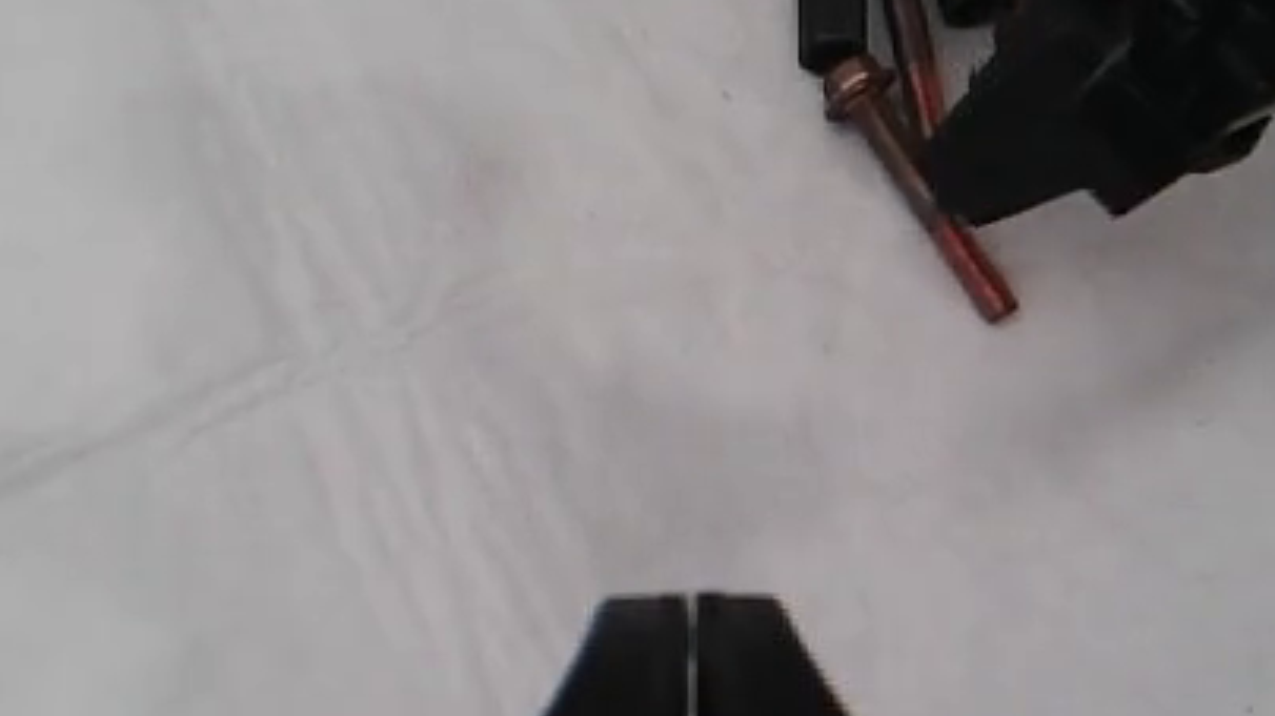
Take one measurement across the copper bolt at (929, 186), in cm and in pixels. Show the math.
Physical size ≈ 7.2 cm
Edges: (838, 66), (1017, 302)
Size in pixels = sqrt((1017 - 838)^2 + (302 - 66)^2) = 296 px
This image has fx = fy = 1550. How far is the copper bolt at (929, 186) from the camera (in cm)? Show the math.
Depth = focal length * physical size / size in pixels = 1550 * 7.2 / 296 = 37.7 cm
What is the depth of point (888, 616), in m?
0.35
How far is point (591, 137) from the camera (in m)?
0.38
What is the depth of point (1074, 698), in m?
0.35
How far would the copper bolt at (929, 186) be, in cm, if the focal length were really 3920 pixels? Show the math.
Depth = focal length * physical size / size in pixels = 3920 * 7.2 / 296 = 95.4 cm
